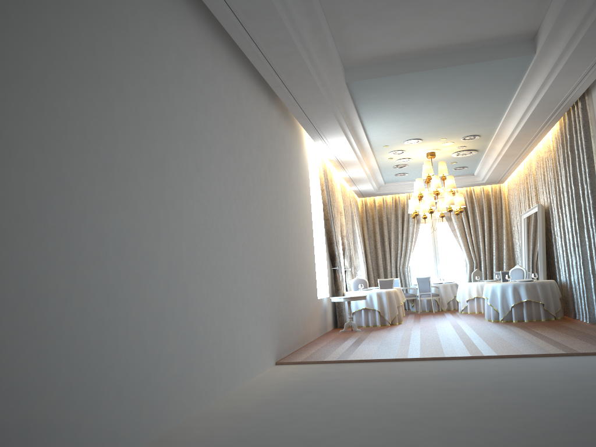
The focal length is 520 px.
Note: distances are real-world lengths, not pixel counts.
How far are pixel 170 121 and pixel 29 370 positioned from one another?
8.78ft

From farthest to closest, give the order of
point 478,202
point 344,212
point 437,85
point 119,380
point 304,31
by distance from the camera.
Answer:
point 478,202 → point 344,212 → point 437,85 → point 304,31 → point 119,380

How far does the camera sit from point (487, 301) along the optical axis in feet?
38.7

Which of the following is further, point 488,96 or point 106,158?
point 488,96

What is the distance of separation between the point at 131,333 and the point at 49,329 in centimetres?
88

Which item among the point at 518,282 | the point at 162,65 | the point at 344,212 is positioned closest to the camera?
the point at 162,65

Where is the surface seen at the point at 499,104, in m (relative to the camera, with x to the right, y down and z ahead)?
(3.92, -2.32, 10.06)

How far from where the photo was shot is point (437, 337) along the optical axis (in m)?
9.13

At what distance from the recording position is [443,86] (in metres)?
8.90

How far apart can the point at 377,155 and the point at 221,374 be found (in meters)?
9.22

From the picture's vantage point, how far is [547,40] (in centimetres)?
726

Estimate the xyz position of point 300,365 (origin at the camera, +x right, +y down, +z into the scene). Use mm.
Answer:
(29, 2001, 7289)

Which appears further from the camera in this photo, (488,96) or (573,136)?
(573,136)

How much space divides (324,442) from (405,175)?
527 inches

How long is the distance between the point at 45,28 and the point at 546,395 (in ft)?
16.1

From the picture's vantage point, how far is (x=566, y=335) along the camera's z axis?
831 centimetres

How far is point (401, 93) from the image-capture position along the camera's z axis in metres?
9.14

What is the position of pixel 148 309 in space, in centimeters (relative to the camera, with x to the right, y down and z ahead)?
(-120, 69, 415)

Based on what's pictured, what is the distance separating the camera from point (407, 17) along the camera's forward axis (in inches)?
274

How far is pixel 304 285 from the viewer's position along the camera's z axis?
9749 millimetres

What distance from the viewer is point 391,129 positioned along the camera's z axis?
443 inches

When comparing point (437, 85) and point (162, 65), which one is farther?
point (437, 85)

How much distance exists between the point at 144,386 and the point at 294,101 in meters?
5.62
